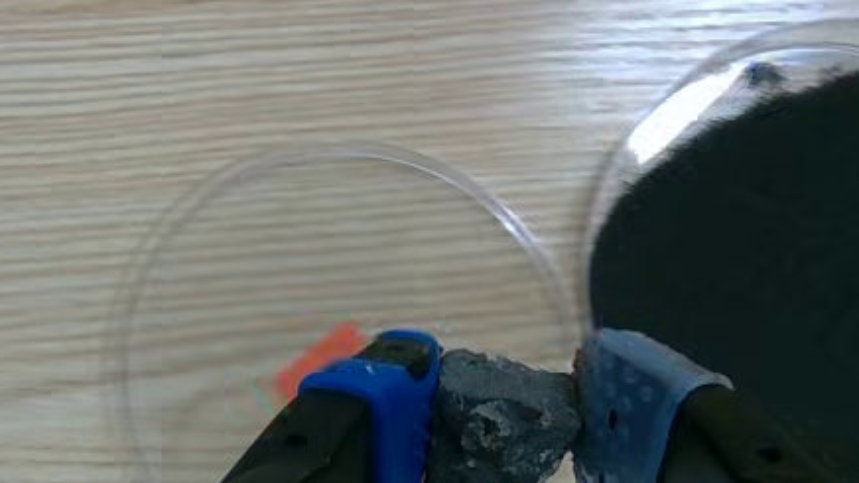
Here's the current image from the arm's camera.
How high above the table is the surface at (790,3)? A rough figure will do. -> It's 0 millimeters up.
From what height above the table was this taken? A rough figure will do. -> The camera is at 161 millimeters.
